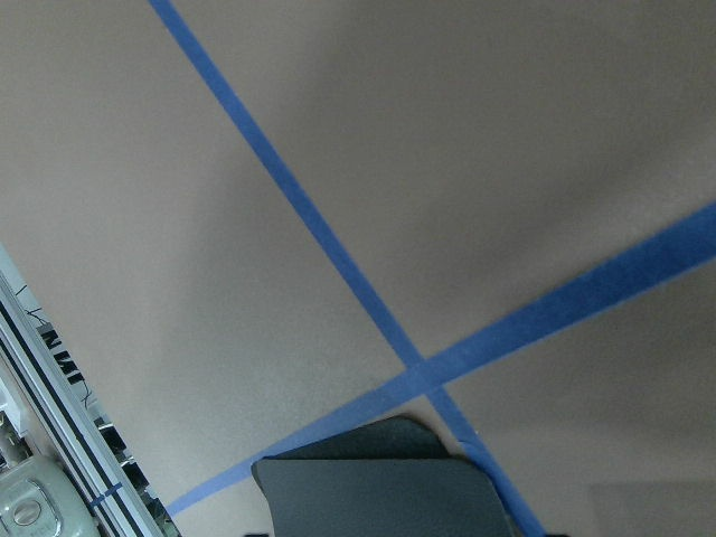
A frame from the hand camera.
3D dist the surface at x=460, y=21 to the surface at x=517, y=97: 2.4cm
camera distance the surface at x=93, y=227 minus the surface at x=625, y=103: 22.9cm
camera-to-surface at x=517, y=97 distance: 12.4cm
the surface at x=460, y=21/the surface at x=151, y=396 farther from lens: the surface at x=151, y=396
